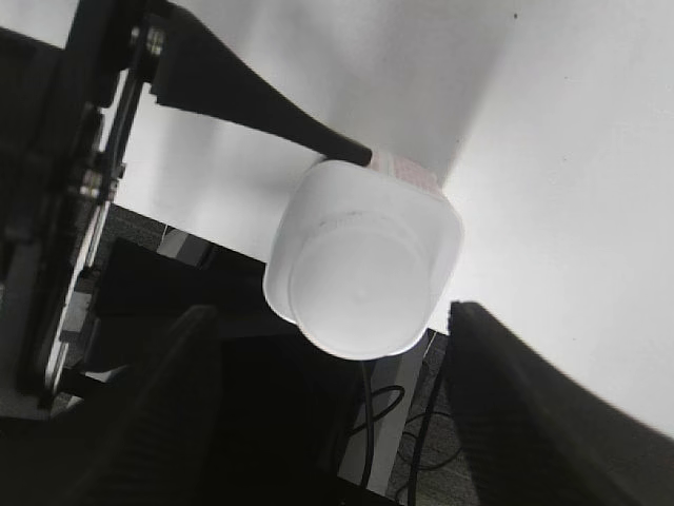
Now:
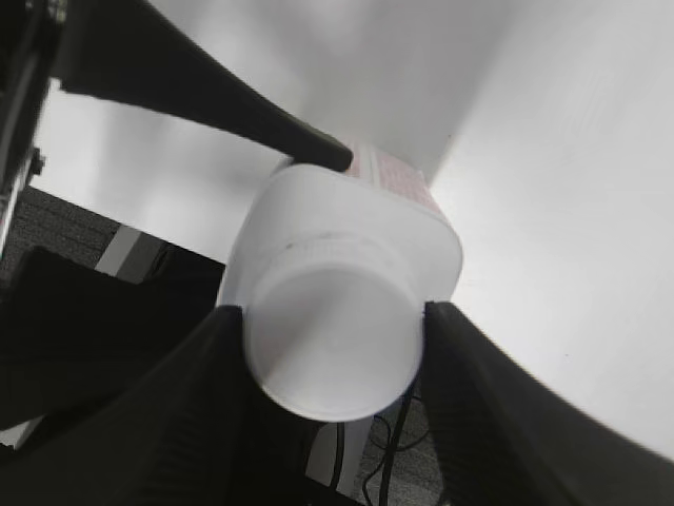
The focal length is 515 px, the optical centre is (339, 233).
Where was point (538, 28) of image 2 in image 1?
[532, 47]
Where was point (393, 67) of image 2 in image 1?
[407, 85]
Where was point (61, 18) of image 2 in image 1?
[157, 52]
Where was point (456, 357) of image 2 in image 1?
on the gripper
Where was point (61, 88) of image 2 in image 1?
[157, 102]
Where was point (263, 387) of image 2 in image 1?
[304, 331]
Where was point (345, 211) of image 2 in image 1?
[367, 195]
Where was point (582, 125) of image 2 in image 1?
[576, 129]
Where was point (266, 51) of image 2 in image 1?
[299, 74]
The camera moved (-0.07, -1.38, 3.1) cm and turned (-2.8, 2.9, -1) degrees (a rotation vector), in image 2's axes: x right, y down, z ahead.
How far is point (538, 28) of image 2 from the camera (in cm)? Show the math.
Match in image 1: (532, 47)
Lens distortion: small
Corrected for the turn = (532, 47) rotated by (2.8, -2.9, 1) degrees = (510, 25)
Parallax in x = 510 - 538 = -28 px
Pixels from centre = 510 - 339 = 171 px
Depth = (focal length * move right - pixels from centre * move ahead) / parallax = (515 * (-0.07) - 171 * 3.1) / (-28) = (-36.05 - 530.1) / (-28) = -566.15 / (-28) = 20.2 cm
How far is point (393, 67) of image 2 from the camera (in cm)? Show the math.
Match in image 1: (407, 85)
Lens distortion: small
Corrected for the turn = (407, 85) rotated by (2.8, -2.9, 1) degrees = (384, 59)
Parallax in x = 384 - 393 = -9 px, too small to triangulate
Estimated depth ~ 20.6 cm
